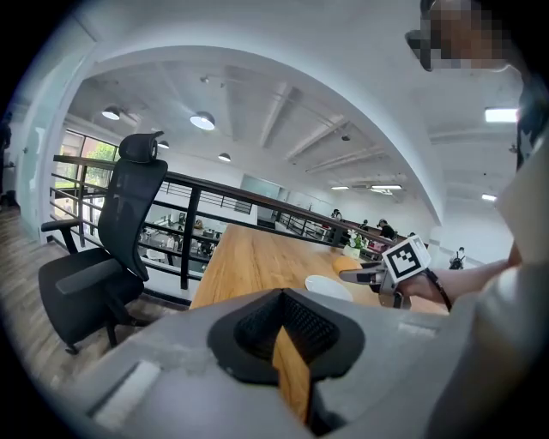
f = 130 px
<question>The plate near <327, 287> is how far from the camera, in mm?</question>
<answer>About 362 mm</answer>
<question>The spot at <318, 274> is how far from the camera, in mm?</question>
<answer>About 456 mm</answer>
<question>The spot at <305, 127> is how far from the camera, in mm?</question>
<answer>About 3545 mm</answer>
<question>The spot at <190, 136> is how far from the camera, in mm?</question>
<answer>About 4628 mm</answer>
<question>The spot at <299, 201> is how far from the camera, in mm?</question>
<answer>About 6328 mm</answer>
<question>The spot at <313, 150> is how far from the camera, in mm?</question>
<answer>About 4535 mm</answer>
